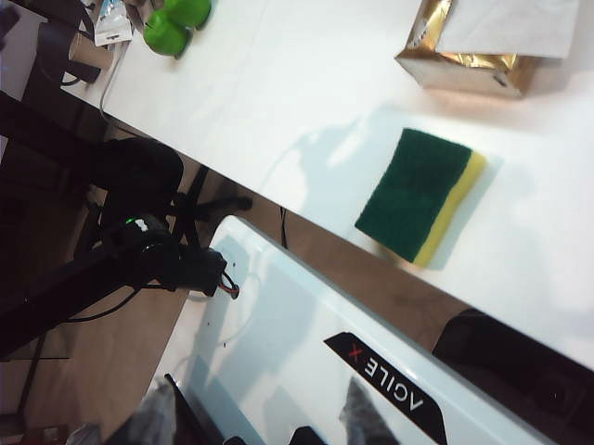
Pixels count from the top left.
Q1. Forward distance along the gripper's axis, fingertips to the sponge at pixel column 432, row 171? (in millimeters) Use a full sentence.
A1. Projected onto the approach axis, the distance from the fingertips to the sponge at pixel column 432, row 171 comes to 257 mm.

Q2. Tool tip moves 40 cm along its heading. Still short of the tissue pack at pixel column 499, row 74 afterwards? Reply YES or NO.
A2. NO

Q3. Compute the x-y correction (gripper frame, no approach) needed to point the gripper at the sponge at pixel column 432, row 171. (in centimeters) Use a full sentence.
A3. In the tool frame, pointing the fingers straight at the sponge at pixel column 432, row 171 calls for a shift of 11.0 cm right and 6.5 cm down.

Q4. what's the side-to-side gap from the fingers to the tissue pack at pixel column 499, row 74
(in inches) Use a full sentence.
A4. Centering the tool tip on the tissue pack at pixel column 499, row 74 calls for a sideways translation of 5.7 in right.

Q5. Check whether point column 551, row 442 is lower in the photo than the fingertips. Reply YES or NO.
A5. YES.

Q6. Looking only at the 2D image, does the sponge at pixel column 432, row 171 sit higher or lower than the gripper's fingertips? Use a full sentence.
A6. In the 2D image, the sponge at pixel column 432, row 171 appears higher than the gripper's fingertips.

